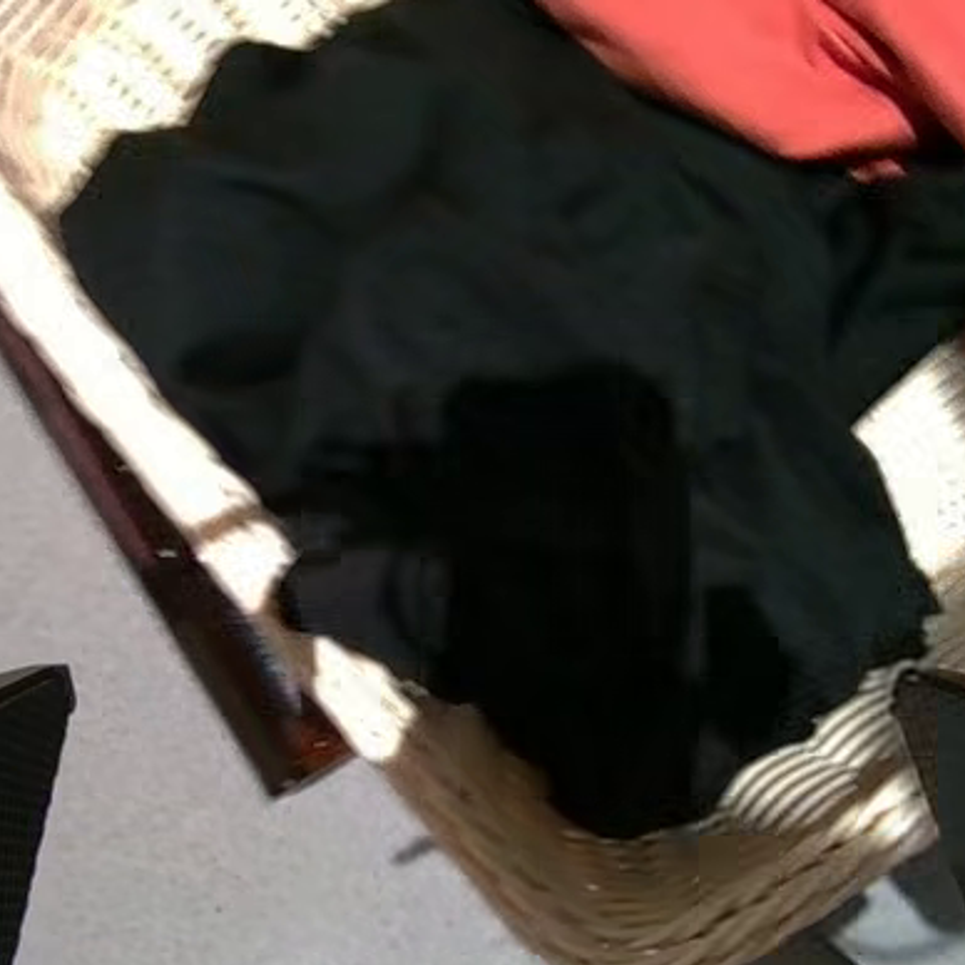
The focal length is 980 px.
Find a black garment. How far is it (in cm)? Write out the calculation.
Location: (538, 346)
Endpoints: (66, 239), (901, 539)
Span in pixels = √((901 − 66)² + (539 − 239)²) = 887 px
Physical span ≈ 21.9 cm
Distance = focal length × physical span ÷ span in pixels = 980 × 21.9 ÷ 887 = 24.2 cm
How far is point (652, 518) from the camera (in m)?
0.22
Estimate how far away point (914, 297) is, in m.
0.24
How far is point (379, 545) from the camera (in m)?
0.22
